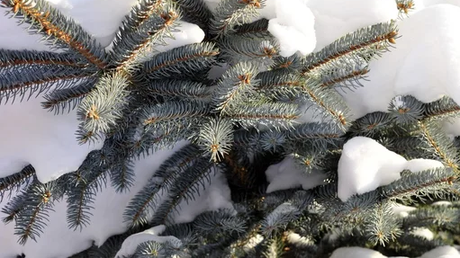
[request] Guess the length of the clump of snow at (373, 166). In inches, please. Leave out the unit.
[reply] 4.4
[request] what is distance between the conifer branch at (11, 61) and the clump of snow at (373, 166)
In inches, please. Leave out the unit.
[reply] 15.5
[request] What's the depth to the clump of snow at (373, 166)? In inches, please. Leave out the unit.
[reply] 32.4
